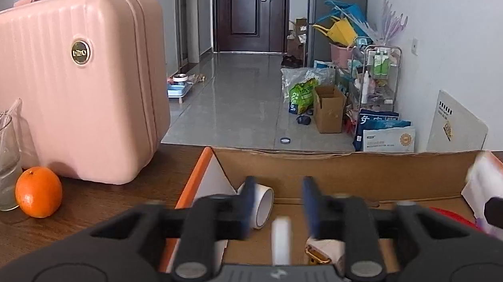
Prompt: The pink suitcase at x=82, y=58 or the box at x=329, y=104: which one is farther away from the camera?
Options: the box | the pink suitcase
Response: the box

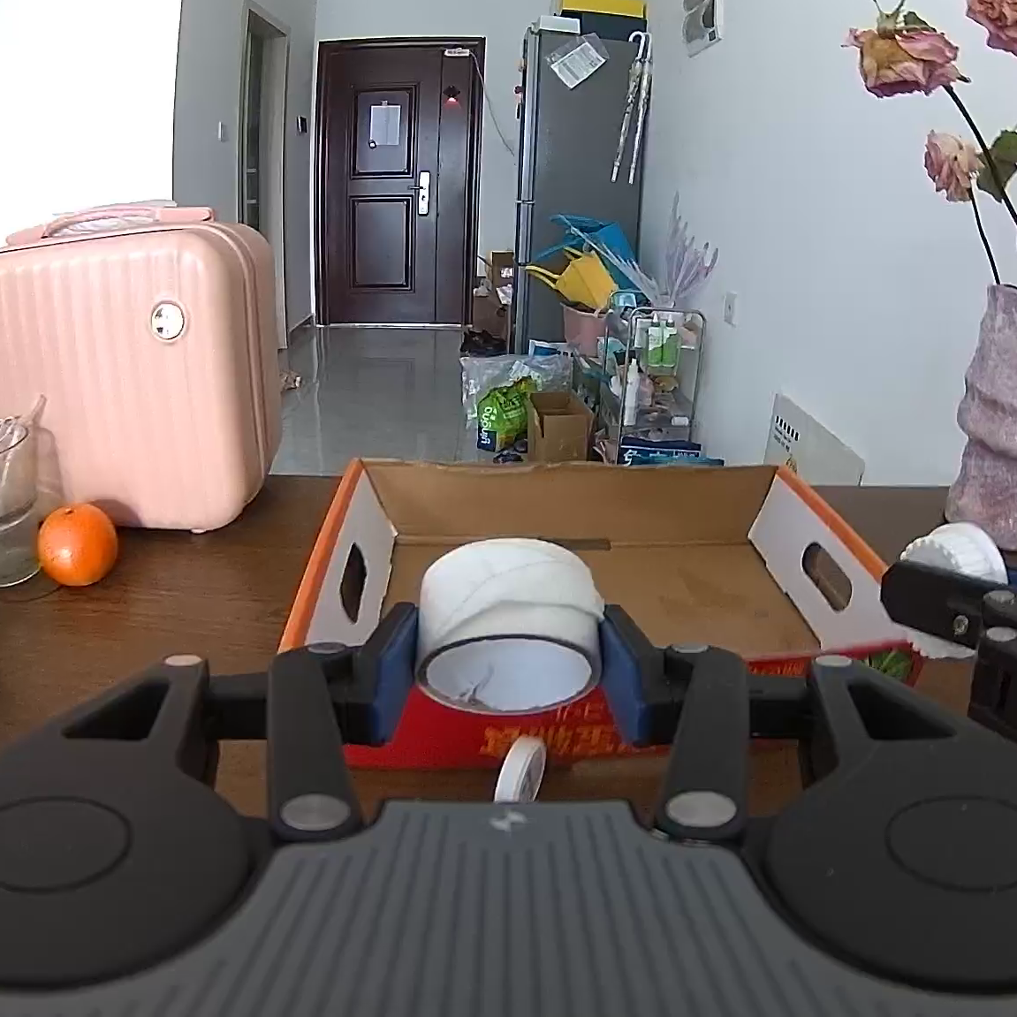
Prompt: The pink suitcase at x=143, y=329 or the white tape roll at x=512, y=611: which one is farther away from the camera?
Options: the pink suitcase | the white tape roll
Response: the pink suitcase

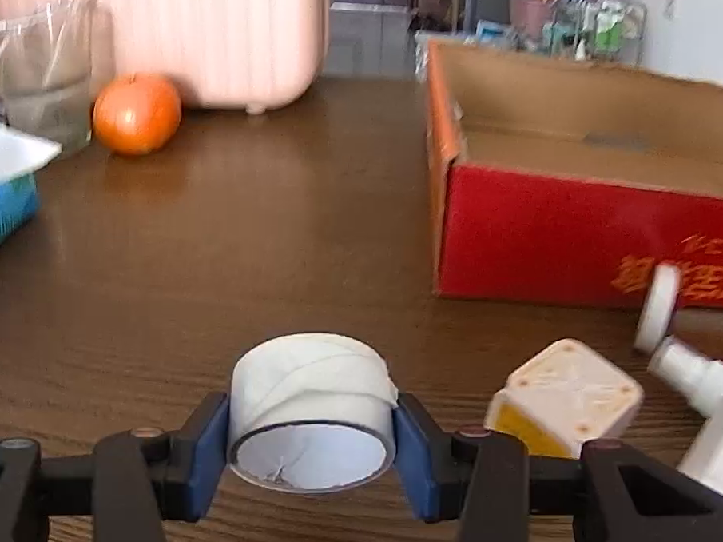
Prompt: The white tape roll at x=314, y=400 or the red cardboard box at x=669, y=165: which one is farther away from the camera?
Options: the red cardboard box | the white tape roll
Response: the red cardboard box

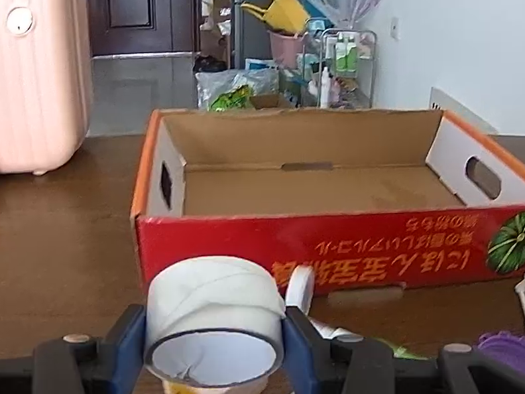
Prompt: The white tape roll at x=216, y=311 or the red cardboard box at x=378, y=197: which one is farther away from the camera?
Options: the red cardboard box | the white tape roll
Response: the red cardboard box

